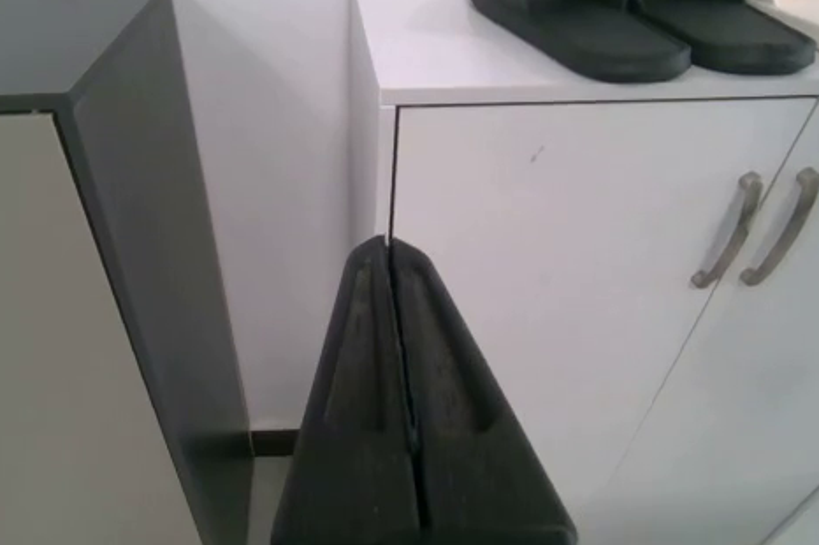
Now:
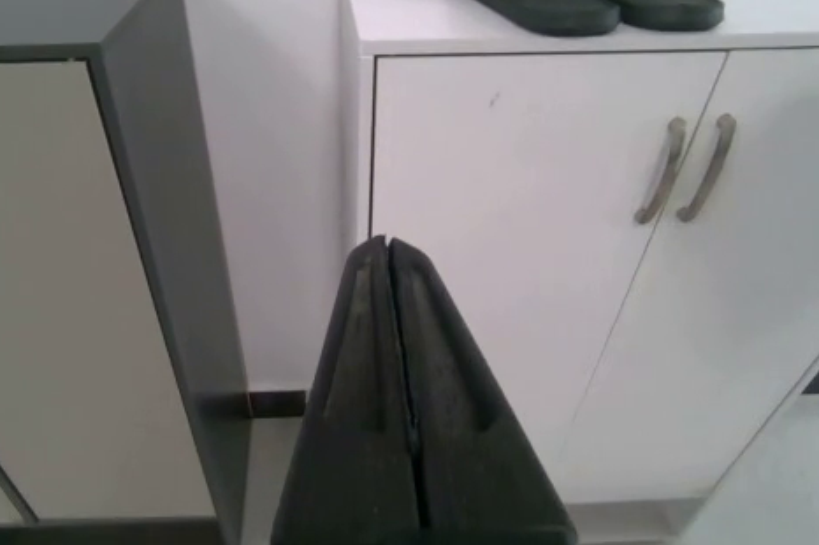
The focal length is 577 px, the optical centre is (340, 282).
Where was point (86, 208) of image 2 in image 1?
[59, 275]
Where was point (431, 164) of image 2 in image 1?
[459, 226]
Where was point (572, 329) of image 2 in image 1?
[612, 398]
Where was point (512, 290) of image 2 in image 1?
[547, 359]
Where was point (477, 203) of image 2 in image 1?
[511, 268]
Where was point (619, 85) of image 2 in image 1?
[684, 137]
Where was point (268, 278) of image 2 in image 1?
[272, 315]
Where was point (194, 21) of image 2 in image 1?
[189, 45]
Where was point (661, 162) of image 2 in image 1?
[728, 223]
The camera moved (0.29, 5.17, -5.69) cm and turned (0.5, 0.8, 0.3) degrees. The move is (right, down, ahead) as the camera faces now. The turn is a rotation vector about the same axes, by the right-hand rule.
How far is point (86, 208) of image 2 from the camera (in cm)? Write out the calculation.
In image 1: (59, 275)
Lens distortion: small
Without the rotation = (59, 275) rotated by (-0.5, -0.8, -0.3) degrees = (49, 282)
Disparity in y = 282 - 208 = 74 px
Pixels from centre = 282 - 282 = 0 px
Depth = (focal length * move down - pixels from centre * move ahead) / disparity = (577 * 5.17 - 0 * (-5.69)) / 74 = (2983.09 - 0) / 74 = 2983.09 / 74 = 40.3 cm
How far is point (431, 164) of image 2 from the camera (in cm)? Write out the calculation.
In image 1: (459, 226)
Lens distortion: small
Without the rotation = (459, 226) rotated by (-0.5, -0.8, -0.3) degrees = (450, 231)
Disparity in y = 231 - 164 = 67 px
Pixels from centre = 231 - 282 = -51 px
Depth = (focal length * move down - pixels from centre * move ahead) / disparity = (577 * 5.17 - (-51) * (-5.69)) / 67 = (2983.09 - 290.19) / 67 = 2692.9 / 67 = 40.2 cm
